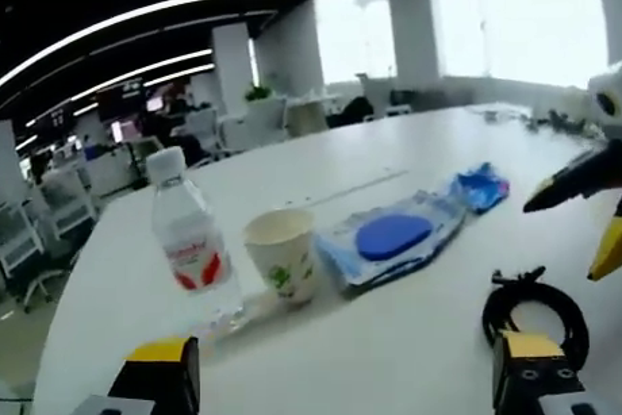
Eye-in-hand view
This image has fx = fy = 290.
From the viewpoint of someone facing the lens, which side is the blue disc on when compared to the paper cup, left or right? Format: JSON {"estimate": "left"}
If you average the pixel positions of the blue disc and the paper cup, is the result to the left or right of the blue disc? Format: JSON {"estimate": "left"}
